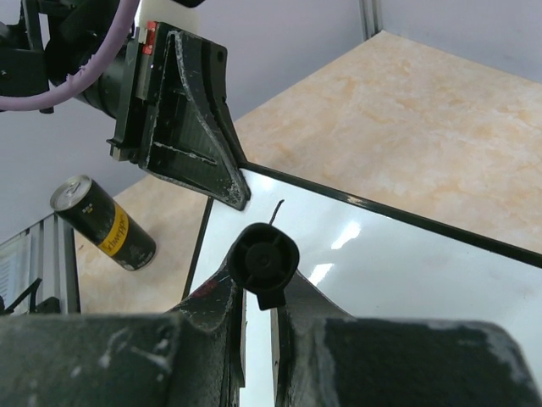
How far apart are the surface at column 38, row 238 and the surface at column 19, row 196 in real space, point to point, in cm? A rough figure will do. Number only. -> 8
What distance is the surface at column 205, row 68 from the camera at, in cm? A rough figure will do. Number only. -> 23
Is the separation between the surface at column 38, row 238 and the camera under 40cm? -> No.
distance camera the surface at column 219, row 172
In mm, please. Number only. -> 231
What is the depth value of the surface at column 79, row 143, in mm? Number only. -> 578
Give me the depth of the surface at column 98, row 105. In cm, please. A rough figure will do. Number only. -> 26
